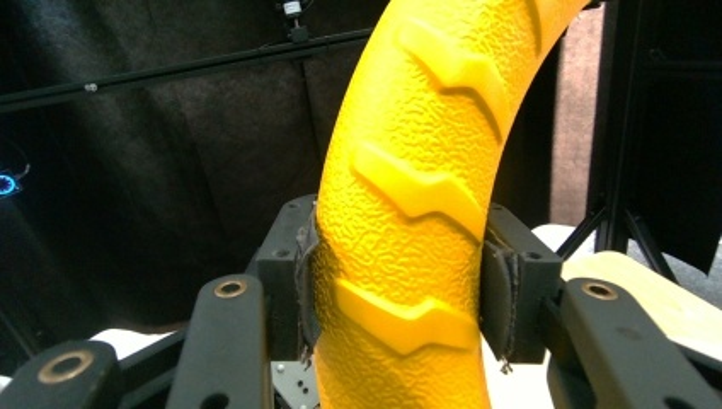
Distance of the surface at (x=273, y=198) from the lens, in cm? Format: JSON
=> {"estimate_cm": 120.4}
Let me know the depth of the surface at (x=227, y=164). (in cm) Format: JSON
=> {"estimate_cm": 112.8}
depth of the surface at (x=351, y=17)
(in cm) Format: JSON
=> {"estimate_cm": 104.7}
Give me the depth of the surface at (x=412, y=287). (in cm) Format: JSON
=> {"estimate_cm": 7.6}
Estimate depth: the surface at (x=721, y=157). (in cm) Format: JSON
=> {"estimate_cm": 104.3}
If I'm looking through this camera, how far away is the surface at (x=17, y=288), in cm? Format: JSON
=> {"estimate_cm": 117.6}
